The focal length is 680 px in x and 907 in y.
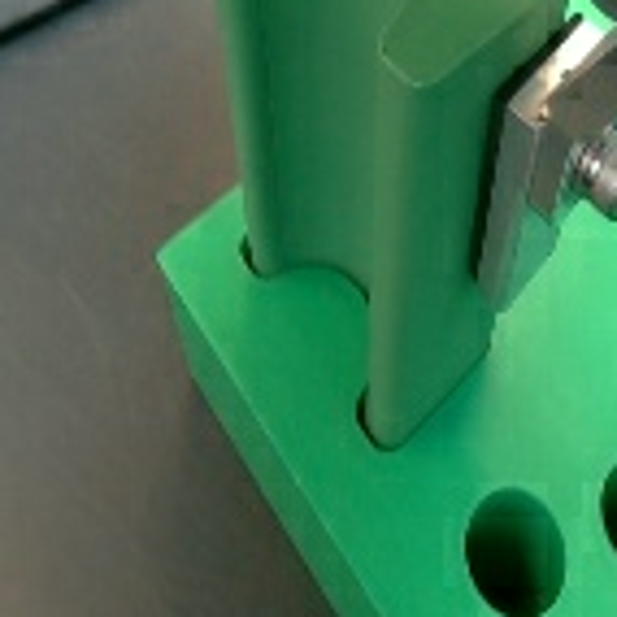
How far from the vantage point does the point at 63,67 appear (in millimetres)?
290

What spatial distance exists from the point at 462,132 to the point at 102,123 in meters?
0.20

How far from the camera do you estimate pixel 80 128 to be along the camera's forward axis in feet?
0.90

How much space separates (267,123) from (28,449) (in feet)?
0.39

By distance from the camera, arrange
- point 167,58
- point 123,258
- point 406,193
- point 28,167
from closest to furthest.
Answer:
point 406,193 → point 123,258 → point 28,167 → point 167,58

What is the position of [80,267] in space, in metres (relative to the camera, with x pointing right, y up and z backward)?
(-0.080, 0.011, -0.247)

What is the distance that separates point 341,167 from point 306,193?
0.01 meters

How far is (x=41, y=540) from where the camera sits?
207 millimetres

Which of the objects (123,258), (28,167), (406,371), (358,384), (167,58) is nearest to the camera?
(406,371)

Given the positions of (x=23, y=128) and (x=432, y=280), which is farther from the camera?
(x=23, y=128)

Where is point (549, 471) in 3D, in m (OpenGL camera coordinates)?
(0.056, -0.028, -0.153)

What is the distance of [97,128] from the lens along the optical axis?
0.27m

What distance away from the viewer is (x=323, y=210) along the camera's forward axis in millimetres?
169

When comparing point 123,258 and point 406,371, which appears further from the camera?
point 123,258

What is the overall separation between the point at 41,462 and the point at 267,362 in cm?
9.0

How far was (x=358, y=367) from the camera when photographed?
167mm

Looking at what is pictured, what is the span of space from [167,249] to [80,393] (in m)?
0.06

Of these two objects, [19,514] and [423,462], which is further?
[19,514]

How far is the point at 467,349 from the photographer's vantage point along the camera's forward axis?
0.16 metres

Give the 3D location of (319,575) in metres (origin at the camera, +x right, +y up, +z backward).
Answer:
(0.003, -0.055, -0.188)

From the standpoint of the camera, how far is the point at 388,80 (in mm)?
100

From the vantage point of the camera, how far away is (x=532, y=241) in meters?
0.13
